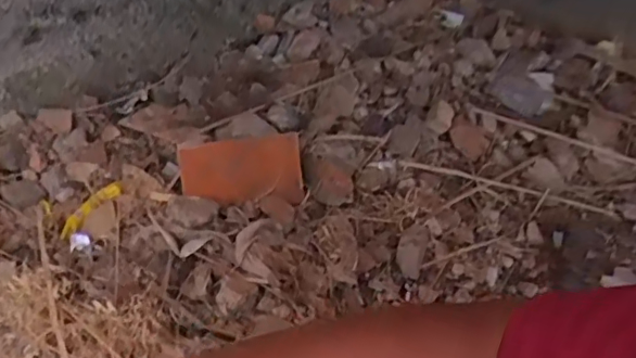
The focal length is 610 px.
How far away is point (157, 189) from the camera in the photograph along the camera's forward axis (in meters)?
1.019

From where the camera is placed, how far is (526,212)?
1143mm

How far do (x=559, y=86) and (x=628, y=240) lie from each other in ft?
1.551

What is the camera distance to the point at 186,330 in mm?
850

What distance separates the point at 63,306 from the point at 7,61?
52.4 cm

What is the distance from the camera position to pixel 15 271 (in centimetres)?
83.5

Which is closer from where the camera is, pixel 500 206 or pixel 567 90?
pixel 500 206

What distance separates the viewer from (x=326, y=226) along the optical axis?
99.8cm

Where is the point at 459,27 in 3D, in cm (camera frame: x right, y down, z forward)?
(39.2, -41.9, 168.1)

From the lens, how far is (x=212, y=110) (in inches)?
48.90

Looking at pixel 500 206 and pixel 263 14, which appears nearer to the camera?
pixel 500 206

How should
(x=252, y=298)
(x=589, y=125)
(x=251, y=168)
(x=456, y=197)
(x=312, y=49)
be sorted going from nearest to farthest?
(x=252, y=298)
(x=251, y=168)
(x=456, y=197)
(x=589, y=125)
(x=312, y=49)

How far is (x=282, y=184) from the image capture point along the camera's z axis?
3.361ft

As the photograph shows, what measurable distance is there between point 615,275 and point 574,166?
0.252m

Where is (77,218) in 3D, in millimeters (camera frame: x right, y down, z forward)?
(-393, 65, 993)

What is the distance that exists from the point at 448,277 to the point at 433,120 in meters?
0.342

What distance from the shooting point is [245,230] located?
3.099 ft

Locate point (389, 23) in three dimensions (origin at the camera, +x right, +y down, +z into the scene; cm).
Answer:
(20.7, -45.3, 176.6)

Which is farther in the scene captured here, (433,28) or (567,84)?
(433,28)

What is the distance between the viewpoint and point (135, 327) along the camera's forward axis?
810 millimetres

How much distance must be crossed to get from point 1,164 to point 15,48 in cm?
21.7

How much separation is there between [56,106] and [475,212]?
2.691 ft

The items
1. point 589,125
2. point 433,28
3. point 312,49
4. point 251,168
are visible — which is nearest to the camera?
point 251,168
